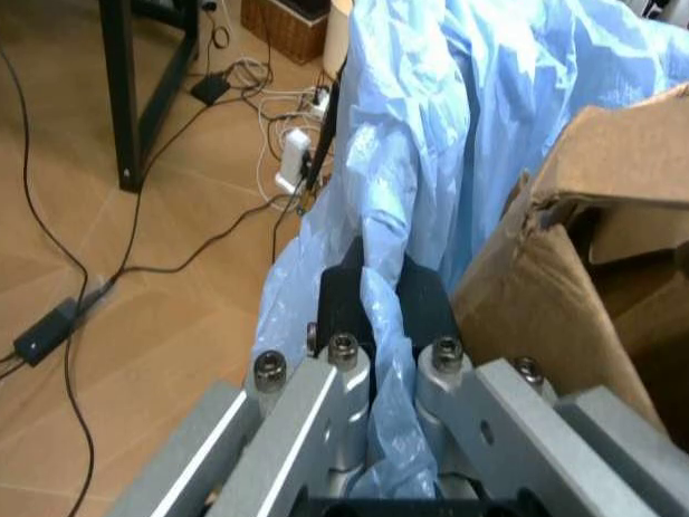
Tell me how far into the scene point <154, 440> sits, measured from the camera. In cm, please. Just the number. 78
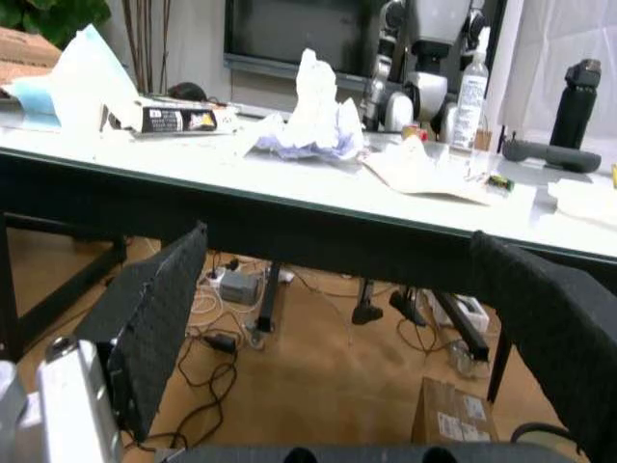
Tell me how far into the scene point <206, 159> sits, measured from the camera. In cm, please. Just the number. 31
